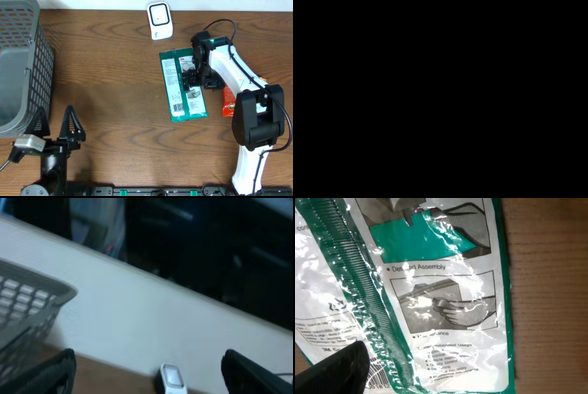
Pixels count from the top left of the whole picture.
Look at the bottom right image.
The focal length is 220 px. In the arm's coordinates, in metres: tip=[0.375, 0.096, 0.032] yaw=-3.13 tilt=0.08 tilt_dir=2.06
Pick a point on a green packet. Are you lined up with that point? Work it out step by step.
Green packet: at (422, 269)
Spot straight below the gripper: (473, 313)
Error right in the image ≈ -0.024 m
Error up in the image ≈ 0.028 m
Image right, in the arm's axes = (cos(yaw), sin(yaw)) = (cos(-3.13), sin(-3.13)) = (-1.000, -0.012)
Image up, in the arm's axes = (-sin(yaw), cos(yaw)) = (0.012, -1.000)
Move = error right × image right + error up × image up = -0.024 × (-1.000, -0.012) + 0.028 × (0.012, -1.000) = (0.024, -0.028) m
Target = tip + move = (0.375, 0.096) + (0.024, -0.028) = (0.399, 0.068) m
Length of the move = √(0.024² + (-0.028)²) = 0.037 m
Lined up (within 0.02 m)? 0.037 ≥ 0.02, so no
